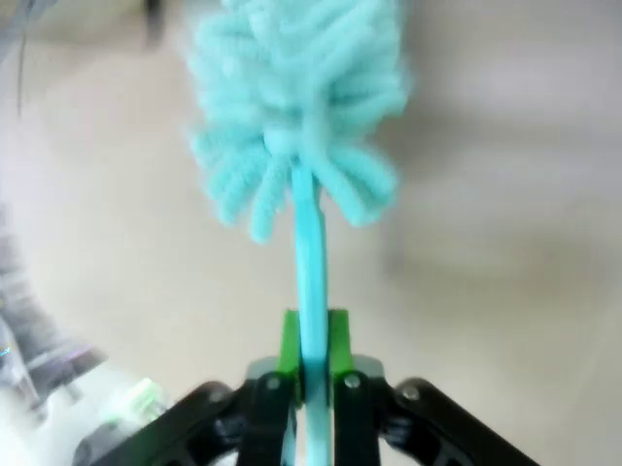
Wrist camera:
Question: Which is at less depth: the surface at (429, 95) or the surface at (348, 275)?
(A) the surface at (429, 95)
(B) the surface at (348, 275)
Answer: (A) the surface at (429, 95)

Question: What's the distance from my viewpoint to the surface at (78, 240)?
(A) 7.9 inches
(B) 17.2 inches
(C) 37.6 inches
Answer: (B) 17.2 inches

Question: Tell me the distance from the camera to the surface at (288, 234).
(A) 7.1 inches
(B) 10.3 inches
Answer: (B) 10.3 inches

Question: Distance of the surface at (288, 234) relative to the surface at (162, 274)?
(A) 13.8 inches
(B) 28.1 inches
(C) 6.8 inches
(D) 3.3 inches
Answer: (C) 6.8 inches

